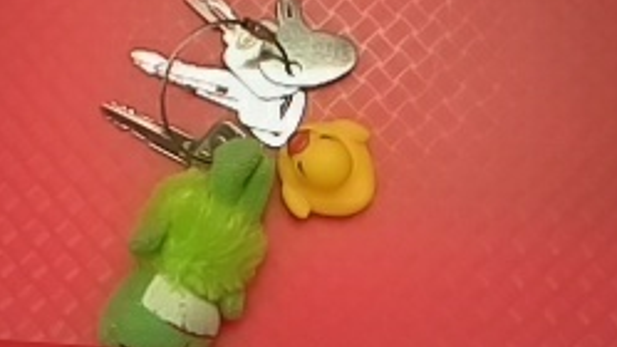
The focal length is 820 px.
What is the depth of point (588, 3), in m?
0.294
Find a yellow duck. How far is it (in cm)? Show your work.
Location: (323, 164)
Opposite edges: (319, 125), (332, 216)
Size in the image = sqrt((332 - 319)**2 + (216 - 125)**2) = 92 px
Actual size ~ 3.2 cm
Depth = focal length * actual size / size in the image = 820 * 3.2 / 92 = 28.5 cm
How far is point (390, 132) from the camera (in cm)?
29.1
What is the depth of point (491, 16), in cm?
29.5
